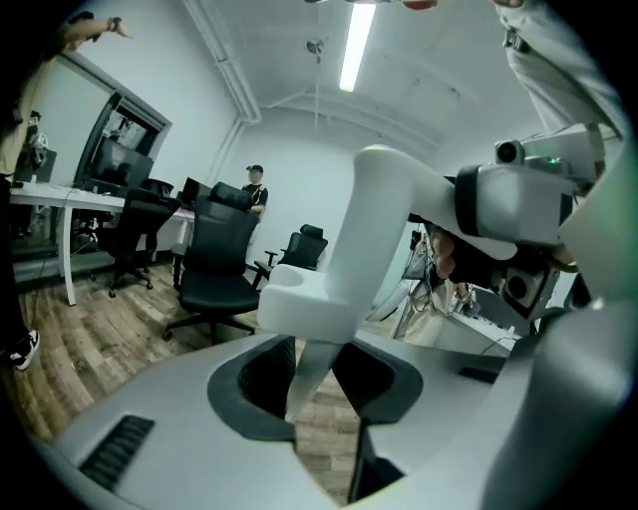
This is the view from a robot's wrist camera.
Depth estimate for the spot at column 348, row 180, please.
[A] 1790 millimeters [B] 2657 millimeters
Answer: B
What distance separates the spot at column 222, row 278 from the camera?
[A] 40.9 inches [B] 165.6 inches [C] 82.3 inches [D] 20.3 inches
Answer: A
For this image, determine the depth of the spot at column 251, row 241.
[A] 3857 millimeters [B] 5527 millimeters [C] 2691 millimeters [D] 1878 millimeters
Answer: C
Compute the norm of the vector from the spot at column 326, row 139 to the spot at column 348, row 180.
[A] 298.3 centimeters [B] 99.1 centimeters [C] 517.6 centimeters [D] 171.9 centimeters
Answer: B
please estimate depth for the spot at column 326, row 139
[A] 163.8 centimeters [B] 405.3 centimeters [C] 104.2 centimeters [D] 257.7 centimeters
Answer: D
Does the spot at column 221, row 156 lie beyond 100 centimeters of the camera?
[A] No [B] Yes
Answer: B
